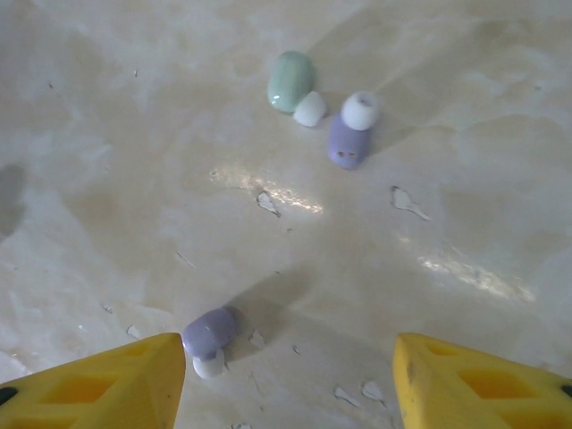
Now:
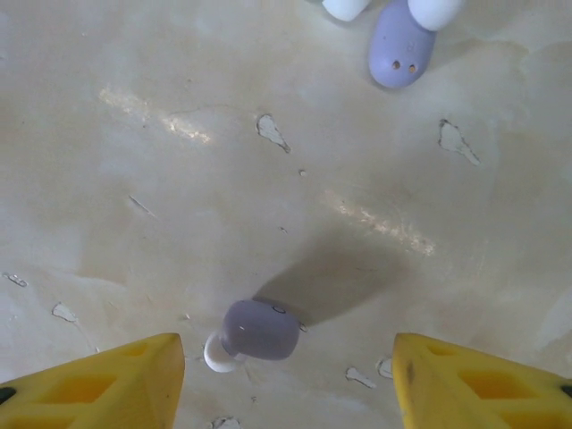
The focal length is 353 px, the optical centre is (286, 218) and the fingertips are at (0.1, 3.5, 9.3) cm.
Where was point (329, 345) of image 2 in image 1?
[318, 366]
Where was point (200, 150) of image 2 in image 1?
[220, 219]
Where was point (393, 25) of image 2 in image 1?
[336, 129]
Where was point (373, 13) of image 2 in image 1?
[329, 118]
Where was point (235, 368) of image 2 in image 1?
[247, 381]
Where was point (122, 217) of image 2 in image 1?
[171, 266]
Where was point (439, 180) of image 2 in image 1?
[396, 232]
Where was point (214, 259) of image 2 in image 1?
[231, 295]
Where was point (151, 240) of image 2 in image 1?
[189, 282]
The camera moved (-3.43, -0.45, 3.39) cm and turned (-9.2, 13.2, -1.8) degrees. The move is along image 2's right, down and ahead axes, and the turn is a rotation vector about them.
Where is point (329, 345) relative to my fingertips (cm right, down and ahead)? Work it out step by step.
Match in image 1: (318, 366)
Lens distortion: small
With the camera's turn undone = (318, 366) rotated by (9.2, -13.2, 1.8) degrees = (233, 303)
Shift in x = 233 - 329 = -96 px
Pixels from centre = 233 - 286 = -53 px
Depth = (focal length × move right - pixels from centre × move ahead) / shift = (353 × (-3.43) - (-53) × 3.39) / (-96) = (-1210.79 - (-179.67)) / (-96) = -1031.12 / (-96) = 10.7 cm
Right of the camera = (x - centre x) × depth / focal length = (329 - 286) × 10.7 / 353 = 1.3 cm
Down from the camera = (y - centre y) × depth / focal length = (345 - 218) × 10.7 / 353 = 3.8 cm
Offset = (right, down, depth) - fingertips = (1.3, 3.8, 10.7) - (0.1, 3.5, 9.3) = (1.2, 0.3, 1.4) cm
Between the fingers? maybe
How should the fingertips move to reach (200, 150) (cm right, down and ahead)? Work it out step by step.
Match in image 1: (220, 219)
Lens distortion: small
With the camera's turn undone = (220, 219) rotated by (9.2, -13.2, 1.8) degrees = (130, 156)
Shift in x = 130 - 200 = -70 px
Pixels from centre = 130 - 286 = -156 px
Depth = (focal length × move right - pixels from centre × move ahead) / shift = (353 × (-3.43) - (-156) × 3.39) / (-70) = (-1210.79 - (-528.84)) / (-70) = -681.95 / (-70) = 9.7 cm
Right of the camera = (x - centre x) × depth / focal length = (200 - 286) × 9.7 / 353 = -2.4 cm
Down from the camera = (y - centre y) × depth / focal length = (150 - 218) × 9.7 / 353 = -1.9 cm
Offset = (right, down, depth) - fingertips = (-2.4, -1.9, 9.7) - (0.1, 3.5, 9.3) = (-2.5, -5.4, 0.4) cm
Between the fingers? no
